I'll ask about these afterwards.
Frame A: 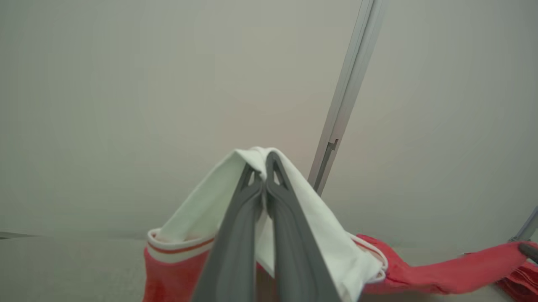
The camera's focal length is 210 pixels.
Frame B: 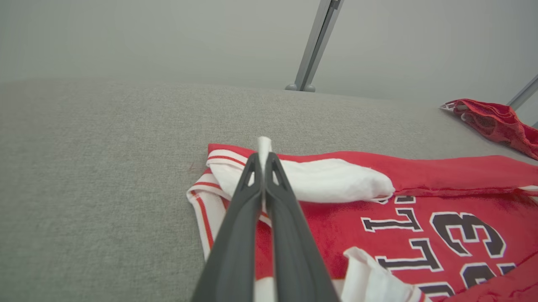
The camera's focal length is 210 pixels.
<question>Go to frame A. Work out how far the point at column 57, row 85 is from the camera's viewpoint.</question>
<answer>46.4 centimeters</answer>
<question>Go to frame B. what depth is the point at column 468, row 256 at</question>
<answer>17.7 centimeters</answer>
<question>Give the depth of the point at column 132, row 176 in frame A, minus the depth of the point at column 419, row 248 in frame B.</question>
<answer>38.5 centimeters</answer>
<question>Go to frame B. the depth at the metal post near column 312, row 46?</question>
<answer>62.3 centimeters</answer>
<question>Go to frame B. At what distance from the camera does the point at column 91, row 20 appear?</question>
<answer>48.3 centimeters</answer>
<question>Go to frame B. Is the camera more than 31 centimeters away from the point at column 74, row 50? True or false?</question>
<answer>true</answer>
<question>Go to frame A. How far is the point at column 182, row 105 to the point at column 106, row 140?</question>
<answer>22.2 centimeters</answer>
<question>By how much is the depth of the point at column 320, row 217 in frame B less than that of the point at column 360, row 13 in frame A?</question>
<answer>31.3 centimeters</answer>
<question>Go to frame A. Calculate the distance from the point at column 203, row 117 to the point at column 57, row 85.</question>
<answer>34.5 centimeters</answer>
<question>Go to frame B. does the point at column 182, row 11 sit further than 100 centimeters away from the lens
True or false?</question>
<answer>false</answer>
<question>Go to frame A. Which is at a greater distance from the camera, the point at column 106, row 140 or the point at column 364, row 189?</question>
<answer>the point at column 364, row 189</answer>
